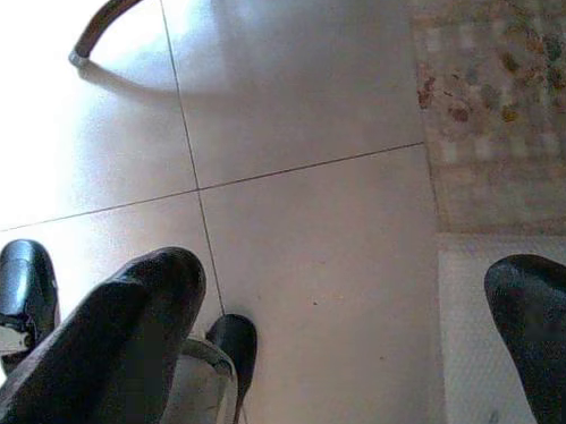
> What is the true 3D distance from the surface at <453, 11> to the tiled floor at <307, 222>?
15.1 in
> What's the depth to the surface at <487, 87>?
26.1 in
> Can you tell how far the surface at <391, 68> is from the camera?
26.1 in
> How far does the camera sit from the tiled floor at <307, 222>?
25.3 in
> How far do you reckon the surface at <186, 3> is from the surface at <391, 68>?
12.2 in
